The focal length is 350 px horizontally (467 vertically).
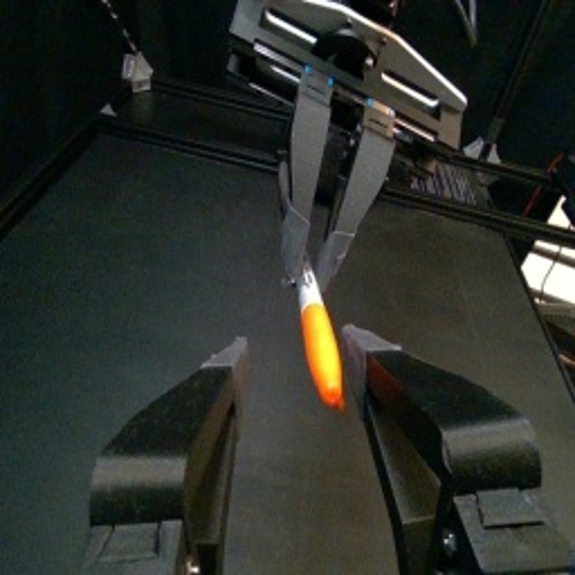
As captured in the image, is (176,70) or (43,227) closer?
(43,227)

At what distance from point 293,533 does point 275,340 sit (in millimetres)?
161

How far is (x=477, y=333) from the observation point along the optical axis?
47.4cm

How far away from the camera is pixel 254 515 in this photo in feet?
0.99

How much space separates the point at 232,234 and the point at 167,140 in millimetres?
218

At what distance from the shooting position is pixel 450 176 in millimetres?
728

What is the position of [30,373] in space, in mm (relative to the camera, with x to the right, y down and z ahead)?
(-253, 61, 342)

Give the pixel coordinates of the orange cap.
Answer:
[320,353]

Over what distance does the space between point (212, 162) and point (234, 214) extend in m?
0.12

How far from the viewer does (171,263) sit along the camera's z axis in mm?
456

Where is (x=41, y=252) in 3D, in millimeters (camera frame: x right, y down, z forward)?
(-305, -36, 433)

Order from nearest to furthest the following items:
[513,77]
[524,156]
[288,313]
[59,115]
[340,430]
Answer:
[340,430] < [288,313] < [59,115] < [513,77] < [524,156]

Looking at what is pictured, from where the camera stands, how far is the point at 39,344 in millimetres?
362

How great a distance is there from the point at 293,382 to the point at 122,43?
61.5 cm

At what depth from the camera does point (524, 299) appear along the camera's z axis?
0.53m

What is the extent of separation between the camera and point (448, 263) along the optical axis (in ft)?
1.82

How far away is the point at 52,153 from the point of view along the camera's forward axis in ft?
1.73

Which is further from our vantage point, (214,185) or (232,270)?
(214,185)
